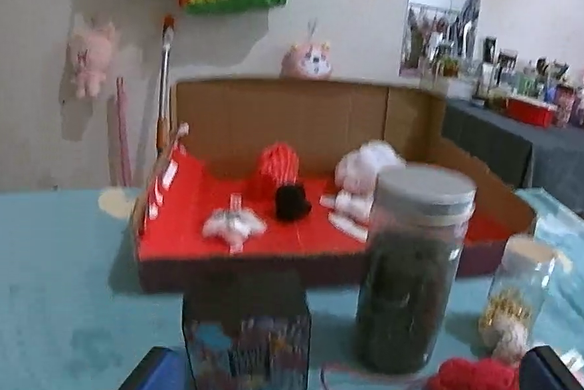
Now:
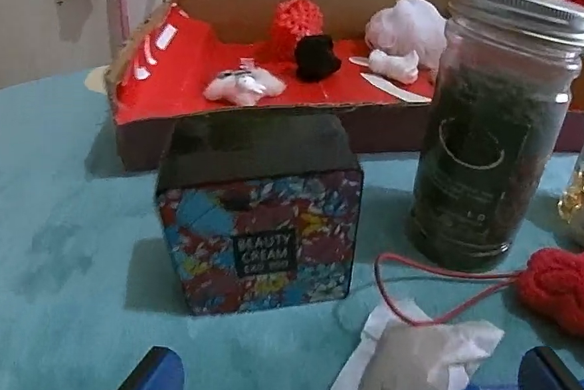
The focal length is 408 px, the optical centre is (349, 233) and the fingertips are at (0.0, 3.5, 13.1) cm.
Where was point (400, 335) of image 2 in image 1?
out of view
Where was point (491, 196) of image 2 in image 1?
[404, 326]
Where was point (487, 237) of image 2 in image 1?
[407, 352]
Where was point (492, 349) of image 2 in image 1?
out of view
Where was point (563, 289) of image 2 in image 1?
[460, 387]
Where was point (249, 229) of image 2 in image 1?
[239, 347]
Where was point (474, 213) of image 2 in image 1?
[393, 337]
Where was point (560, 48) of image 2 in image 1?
[445, 224]
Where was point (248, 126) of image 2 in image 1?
[237, 277]
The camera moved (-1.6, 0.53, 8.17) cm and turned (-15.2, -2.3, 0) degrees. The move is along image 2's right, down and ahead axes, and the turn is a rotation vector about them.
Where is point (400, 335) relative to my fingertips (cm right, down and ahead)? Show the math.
Match in image 1: out of view, so can't triangulate
Estimated depth: about 14.3 cm
Right of the camera = (x - centre x) * depth / focal length = (400 - 349) * 14.3 / 408 = 1.8 cm
Down from the camera = (y - centre y) * depth / focal length = (335 - 233) * 14.3 / 408 = 3.6 cm
Offset = (right, down, depth) - fingertips = (1.8, 3.6, 14.3) - (0.0, 3.5, 13.1) = (1.8, 0.1, 1.2) cm
Between the fingers? maybe
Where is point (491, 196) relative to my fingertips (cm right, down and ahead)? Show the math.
Match in image 1: (404, 326)
Lens distortion: small
With the camera's turn undone = (404, 326) rotated by (15.2, 2.3, 0) degrees = (419, 216)
Parallax in x = 419 - 491 = -72 px
Pixels from centre = 419 - 349 = 70 px
Depth = (focal length * move right - pixels from centre * move ahead) / parallax = (408 * (-1.6) - 70 * 8.17) / (-72) = (-652.8 - 571.9) / (-72) = -1224.7 / (-72) = 17.0 cm
Right of the camera: about 6.2 cm
Down from the camera: about -1.6 cm
Offset = (right, down, depth) - fingertips = (6.2, -1.6, 17.0) - (0.0, 3.5, 13.1) = (6.2, -5.1, 3.9) cm
Between the fingers? no
